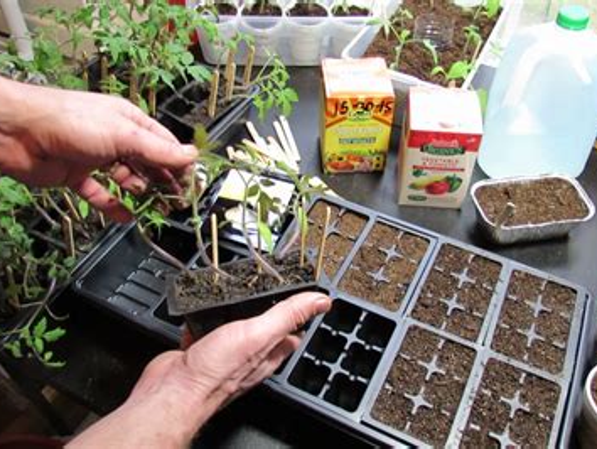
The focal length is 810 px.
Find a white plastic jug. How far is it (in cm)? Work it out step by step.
Pixel: (547, 98)
Endpoints: (510, 176), (586, 9)
Size in the image = √((586 - 510)² + (176 - 9)²) = 183 px
Actual size ≈ 25.0 cm
Distance = focal length × actual size / size in the image = 810 × 25.0 / 183 = 110.7 cm
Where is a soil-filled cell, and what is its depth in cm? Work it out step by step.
Pixel: (535, 323)
Endpoints: (533, 275), (537, 367)
Size in the image = √((537 - 533)² + (367 - 275)²) = 92 px
Actual size ≈ 10.6 cm
Distance = focal length × actual size / size in the image = 810 × 10.6 / 92 = 93.3 cm
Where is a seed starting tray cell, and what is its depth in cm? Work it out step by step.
Pixel: (343, 357)
Endpoints: (317, 397), (370, 311)
Size in the image = √((370 - 317)² + (397 - 311)²) = 101 px
Actual size ≈ 11.6 cm
Distance = focal length × actual size / size in the image = 810 × 11.6 / 101 = 93.0 cm
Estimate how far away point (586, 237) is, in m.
1.092
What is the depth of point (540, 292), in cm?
97.5
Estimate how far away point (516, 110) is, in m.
1.125
